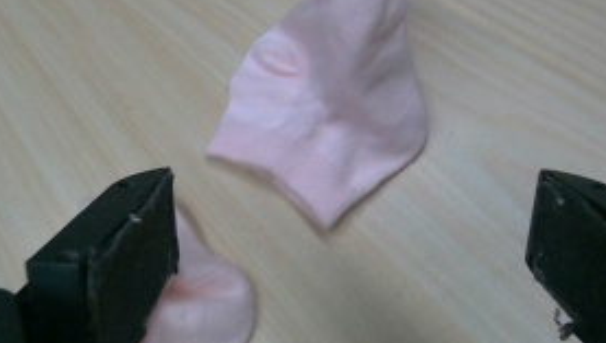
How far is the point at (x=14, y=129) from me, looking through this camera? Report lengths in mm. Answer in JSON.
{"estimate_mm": 228}

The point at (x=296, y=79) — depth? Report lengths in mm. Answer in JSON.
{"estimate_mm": 205}

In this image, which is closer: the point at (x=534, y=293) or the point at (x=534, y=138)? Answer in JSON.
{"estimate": "point at (x=534, y=293)"}

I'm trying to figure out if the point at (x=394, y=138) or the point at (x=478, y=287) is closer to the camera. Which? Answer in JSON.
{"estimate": "point at (x=478, y=287)"}

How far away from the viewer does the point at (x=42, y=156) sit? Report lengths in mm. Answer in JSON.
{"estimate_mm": 217}

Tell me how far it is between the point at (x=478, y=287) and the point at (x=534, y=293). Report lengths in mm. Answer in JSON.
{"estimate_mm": 18}

